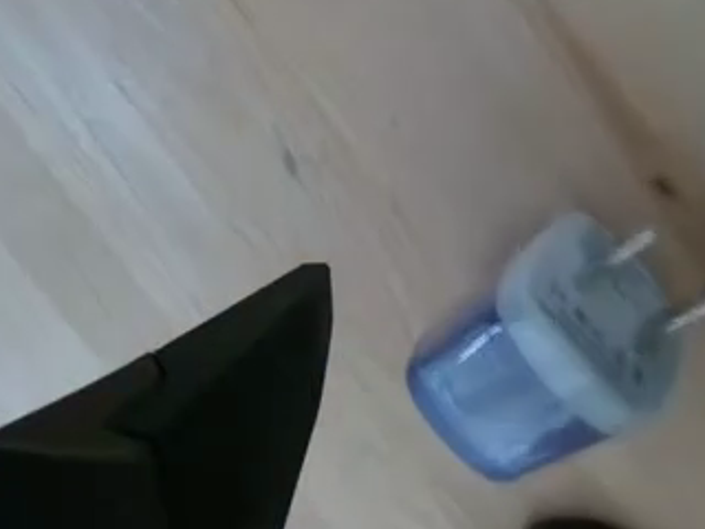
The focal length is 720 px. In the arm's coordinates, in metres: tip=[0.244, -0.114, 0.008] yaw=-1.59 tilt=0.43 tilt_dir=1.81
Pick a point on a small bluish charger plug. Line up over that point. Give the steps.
Small bluish charger plug: at (549, 351)
Where the gripper would land: (521, 287)
Gap right in the image ≈ 0.009 m
Gap up in the image ≈ 0.001 m
Image right, in the arm's axes = (cos(yaw), sin(yaw)) = (cos(-1.59), sin(-1.59)) = (-0.019, -1.000)
Image up, in the arm's axes = (-sin(yaw), cos(yaw)) = (1.000, -0.019)
Move = gap right * image right + gap up * image up = 0.009 * (-0.019, -1.000) + 0.001 * (1.000, -0.019) = (0.001, -0.009) m
Target = tip + move = (0.244, -0.114) + (0.001, -0.009) = (0.245, -0.123) m
Length of the move = sqrt(0.001^2 + (-0.009)^2) = 0.009 m
Already lined up (within 0.02 m)? 0.009 < 0.02, so yes
